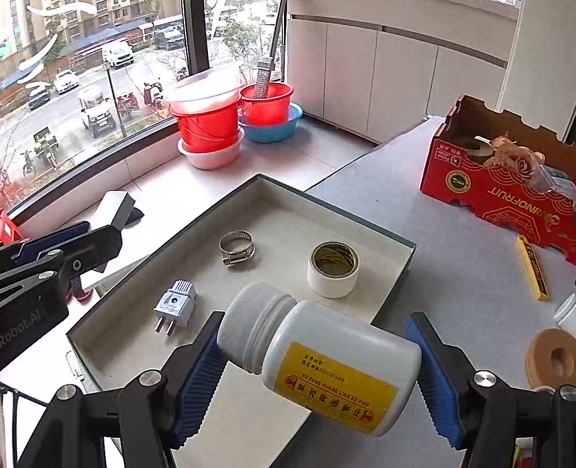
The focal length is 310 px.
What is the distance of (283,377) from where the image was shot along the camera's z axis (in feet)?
0.262

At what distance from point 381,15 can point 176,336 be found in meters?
1.335

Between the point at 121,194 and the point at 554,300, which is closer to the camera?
the point at 121,194

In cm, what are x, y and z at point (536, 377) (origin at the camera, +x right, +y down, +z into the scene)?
(21.9, 13.0, 18.9)

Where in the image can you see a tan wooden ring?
(556, 360)

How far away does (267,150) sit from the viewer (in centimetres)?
150.2

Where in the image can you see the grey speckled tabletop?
(441, 244)

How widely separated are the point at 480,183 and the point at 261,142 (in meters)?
1.349

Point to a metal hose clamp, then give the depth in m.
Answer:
[237, 247], 0.326 m

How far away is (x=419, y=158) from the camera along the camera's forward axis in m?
0.460

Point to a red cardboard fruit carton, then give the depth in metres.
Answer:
(517, 199), 0.306 metres

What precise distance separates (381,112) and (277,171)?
21.65 inches

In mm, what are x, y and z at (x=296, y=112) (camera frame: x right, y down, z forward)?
(38, -641, 1557)

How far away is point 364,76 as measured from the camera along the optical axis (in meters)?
1.248

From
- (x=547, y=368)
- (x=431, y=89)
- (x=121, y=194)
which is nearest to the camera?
(x=121, y=194)

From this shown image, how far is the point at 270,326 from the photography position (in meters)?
0.089

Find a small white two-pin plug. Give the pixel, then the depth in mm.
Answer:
(174, 305), 260 mm

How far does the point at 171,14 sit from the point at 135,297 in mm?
1450

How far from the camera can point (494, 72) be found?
0.809 meters

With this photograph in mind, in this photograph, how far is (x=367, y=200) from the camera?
1.268 feet

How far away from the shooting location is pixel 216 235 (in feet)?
1.129

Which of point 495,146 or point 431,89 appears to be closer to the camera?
point 495,146
